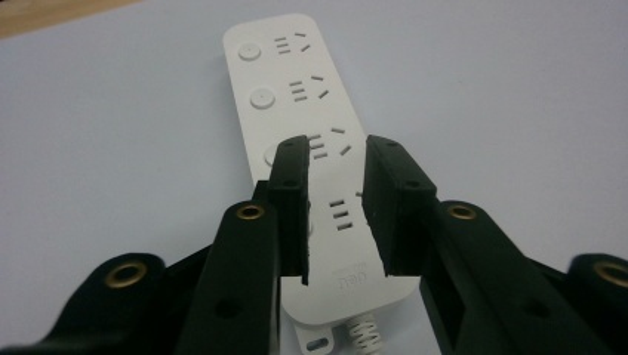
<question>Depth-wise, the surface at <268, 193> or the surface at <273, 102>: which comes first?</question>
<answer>the surface at <268, 193></answer>
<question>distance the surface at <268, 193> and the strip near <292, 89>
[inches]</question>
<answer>about 5.3 inches</answer>
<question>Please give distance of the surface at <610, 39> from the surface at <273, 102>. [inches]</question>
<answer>about 11.2 inches</answer>
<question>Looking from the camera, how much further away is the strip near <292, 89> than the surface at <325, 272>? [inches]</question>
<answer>about 2.1 inches</answer>
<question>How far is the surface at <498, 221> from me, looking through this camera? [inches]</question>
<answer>about 7.6 inches</answer>
